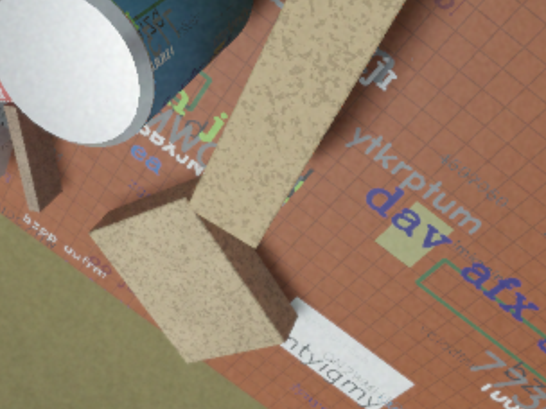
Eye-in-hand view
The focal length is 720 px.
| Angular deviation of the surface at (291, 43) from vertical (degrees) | 90° |
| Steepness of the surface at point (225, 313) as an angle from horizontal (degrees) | 0° |
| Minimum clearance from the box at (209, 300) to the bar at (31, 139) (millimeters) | 35mm |
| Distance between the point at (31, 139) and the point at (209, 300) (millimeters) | 146mm |
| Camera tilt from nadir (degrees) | 41° |
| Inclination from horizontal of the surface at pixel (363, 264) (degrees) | 0° |
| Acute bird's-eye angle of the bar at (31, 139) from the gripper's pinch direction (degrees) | 90° |
